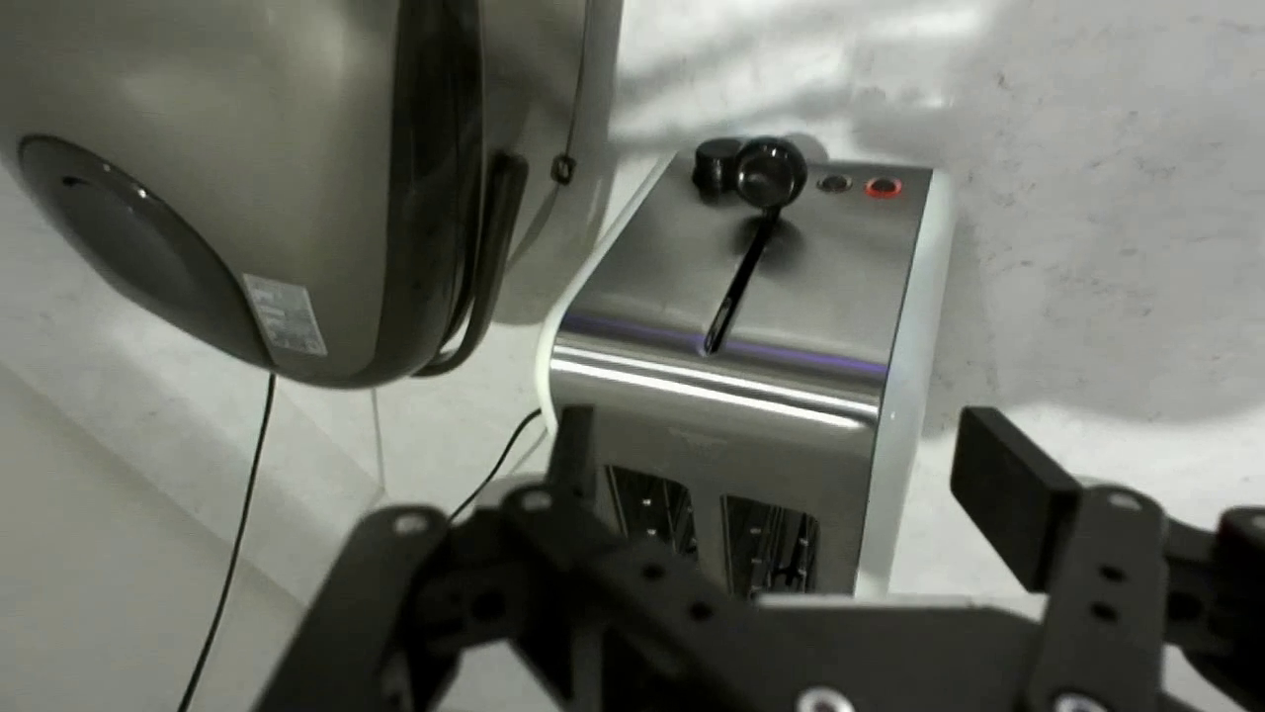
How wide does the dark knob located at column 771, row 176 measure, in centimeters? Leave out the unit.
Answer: 3.0
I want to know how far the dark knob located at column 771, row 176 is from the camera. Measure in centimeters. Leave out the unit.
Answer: 31.2
